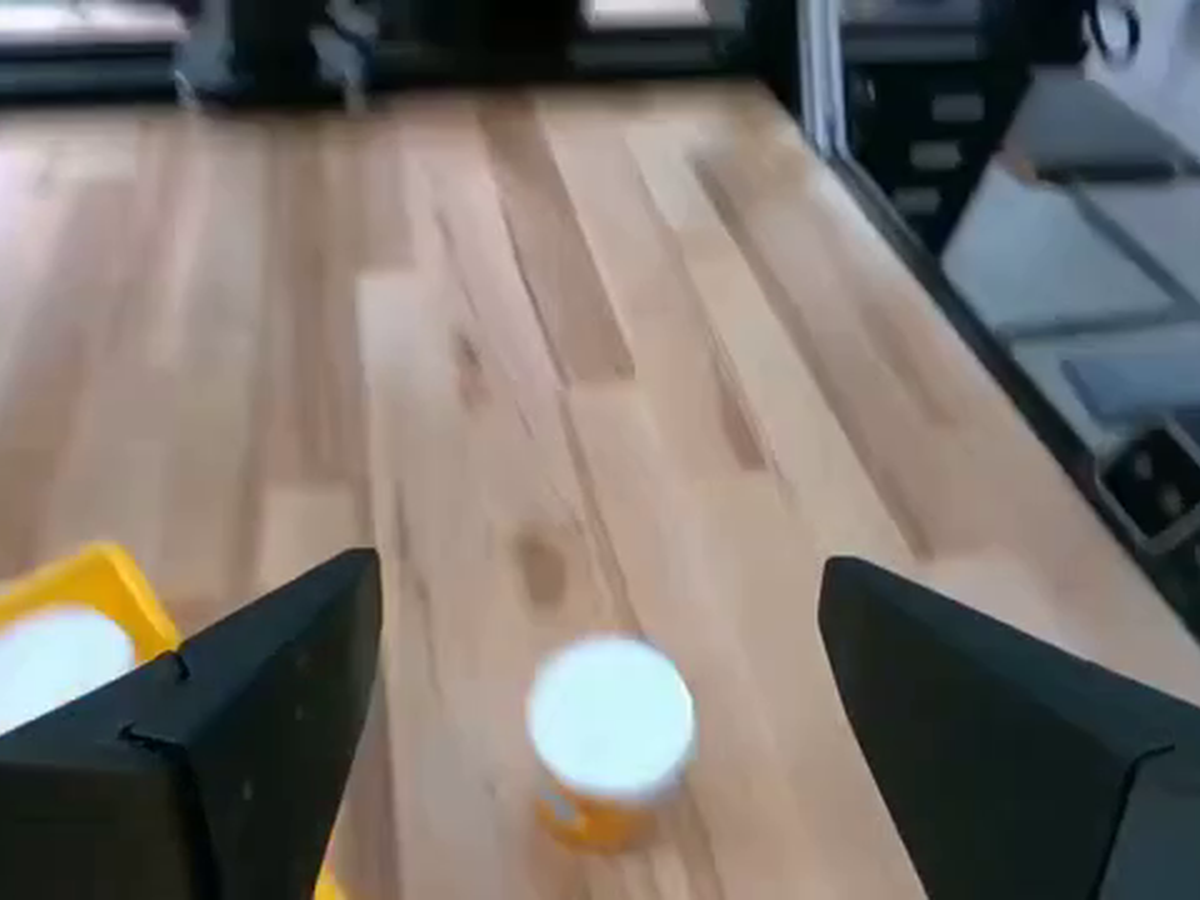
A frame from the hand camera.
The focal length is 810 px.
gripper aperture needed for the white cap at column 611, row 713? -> I'd estimate 4.4 centimetres.
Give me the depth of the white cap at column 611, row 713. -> That's 21.7 centimetres.
